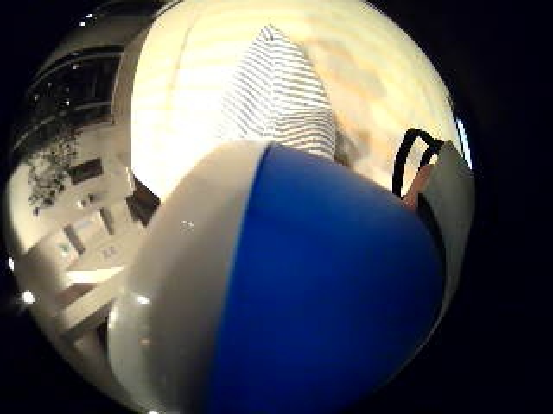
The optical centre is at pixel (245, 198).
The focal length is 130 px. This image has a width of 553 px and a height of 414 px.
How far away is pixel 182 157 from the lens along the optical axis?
347mm

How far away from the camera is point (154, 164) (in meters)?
0.443

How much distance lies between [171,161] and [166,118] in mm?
135

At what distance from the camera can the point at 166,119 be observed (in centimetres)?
32.6

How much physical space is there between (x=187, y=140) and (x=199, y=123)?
6.3cm

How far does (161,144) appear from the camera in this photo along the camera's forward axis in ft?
1.237

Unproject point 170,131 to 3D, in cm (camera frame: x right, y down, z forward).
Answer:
(-22.1, -19.6, 33.6)

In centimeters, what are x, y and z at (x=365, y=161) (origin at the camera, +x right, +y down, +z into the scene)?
(18.7, -5.8, 15.9)

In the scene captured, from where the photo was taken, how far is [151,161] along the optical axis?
44.8cm

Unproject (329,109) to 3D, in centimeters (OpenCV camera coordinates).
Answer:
(12.5, -13.3, 15.6)

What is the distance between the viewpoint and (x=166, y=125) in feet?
1.096

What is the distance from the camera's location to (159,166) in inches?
16.72

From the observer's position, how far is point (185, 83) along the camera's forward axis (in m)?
0.251

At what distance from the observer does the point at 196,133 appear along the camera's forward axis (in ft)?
0.962
